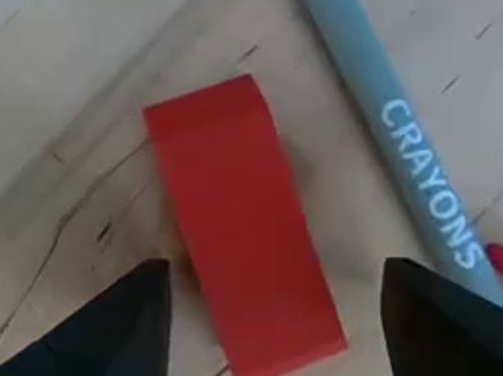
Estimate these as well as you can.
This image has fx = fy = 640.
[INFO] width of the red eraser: 0.7 inches
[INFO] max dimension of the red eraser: 1.9 inches
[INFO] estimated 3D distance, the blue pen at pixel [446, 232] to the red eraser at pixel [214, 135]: 1.8 inches
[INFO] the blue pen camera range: 4.4 inches
